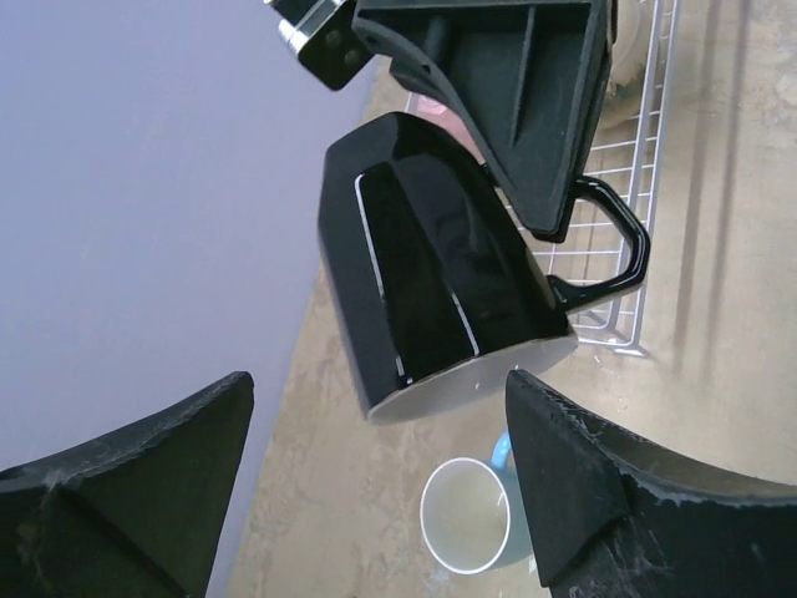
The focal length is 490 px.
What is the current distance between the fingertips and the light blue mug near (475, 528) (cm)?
32.3 cm

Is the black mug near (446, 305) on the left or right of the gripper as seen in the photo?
Right

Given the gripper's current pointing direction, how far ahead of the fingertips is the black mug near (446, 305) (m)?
0.020 m

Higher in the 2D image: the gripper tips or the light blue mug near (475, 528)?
The gripper tips

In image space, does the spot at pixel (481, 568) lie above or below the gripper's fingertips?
Below

